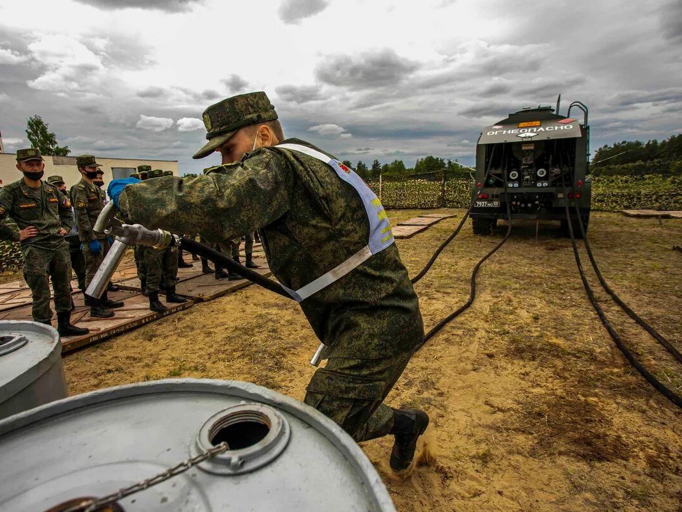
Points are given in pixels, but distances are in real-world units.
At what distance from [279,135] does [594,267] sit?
5.00 m

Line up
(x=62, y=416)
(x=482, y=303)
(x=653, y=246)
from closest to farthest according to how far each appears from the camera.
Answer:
(x=62, y=416) → (x=482, y=303) → (x=653, y=246)

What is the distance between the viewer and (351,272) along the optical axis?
148 cm

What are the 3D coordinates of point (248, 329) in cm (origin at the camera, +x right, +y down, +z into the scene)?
(-106, 84, 432)

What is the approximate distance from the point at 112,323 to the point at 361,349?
12.6ft

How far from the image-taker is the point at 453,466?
2228 mm

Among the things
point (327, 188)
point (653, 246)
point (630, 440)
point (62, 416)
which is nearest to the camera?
point (62, 416)

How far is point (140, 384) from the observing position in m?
1.05

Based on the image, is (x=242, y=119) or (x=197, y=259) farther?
(x=197, y=259)

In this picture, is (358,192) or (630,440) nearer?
(358,192)

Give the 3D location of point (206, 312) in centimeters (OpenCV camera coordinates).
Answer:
(-177, 73, 491)

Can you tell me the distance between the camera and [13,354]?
148 cm

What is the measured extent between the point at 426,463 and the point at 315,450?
1.65 m

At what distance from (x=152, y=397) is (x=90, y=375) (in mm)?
2912

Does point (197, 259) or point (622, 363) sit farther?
point (197, 259)

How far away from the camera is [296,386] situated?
308 cm

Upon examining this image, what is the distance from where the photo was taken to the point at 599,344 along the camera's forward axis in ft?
11.8

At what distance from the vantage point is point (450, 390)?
116 inches

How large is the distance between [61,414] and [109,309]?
431 cm

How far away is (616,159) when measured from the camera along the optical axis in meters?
29.3

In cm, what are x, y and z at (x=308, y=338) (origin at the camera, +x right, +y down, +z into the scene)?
(-35, 88, 400)

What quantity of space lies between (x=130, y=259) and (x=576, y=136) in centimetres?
969

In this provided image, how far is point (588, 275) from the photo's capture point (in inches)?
230
